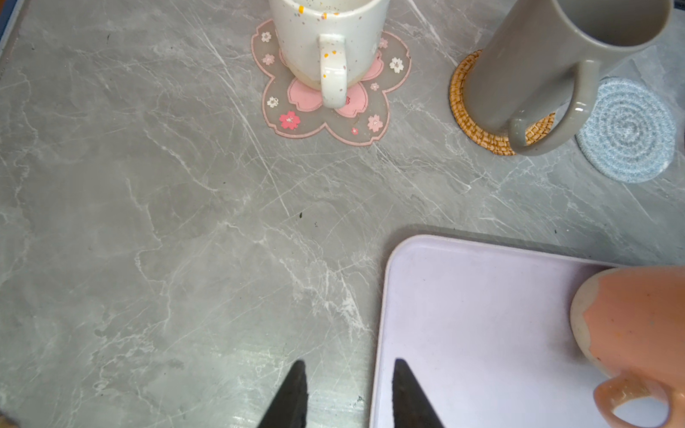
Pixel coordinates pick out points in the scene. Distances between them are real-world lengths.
distance from pixel (253, 319) to pixel (558, 389): 26 cm
viewer distance to pixel (79, 134): 26 cm
camera depth of pixel (438, 230): 26 cm
pixel (191, 53) camera range: 28 cm
